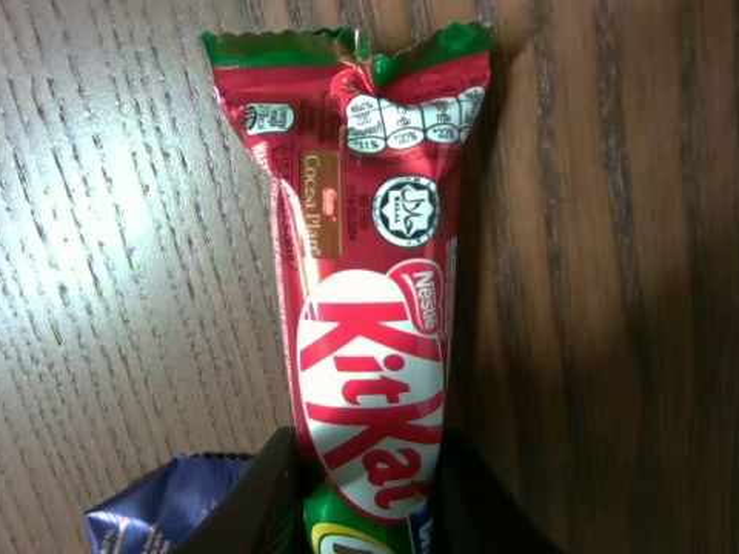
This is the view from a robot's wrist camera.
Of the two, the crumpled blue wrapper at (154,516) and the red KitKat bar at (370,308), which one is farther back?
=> crumpled blue wrapper
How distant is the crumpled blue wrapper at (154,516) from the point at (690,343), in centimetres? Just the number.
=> 10.6
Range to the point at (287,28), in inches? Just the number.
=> 3.1
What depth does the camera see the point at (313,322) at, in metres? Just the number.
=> 0.073
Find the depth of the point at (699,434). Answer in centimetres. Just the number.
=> 9.5
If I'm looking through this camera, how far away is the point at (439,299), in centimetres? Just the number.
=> 7.3
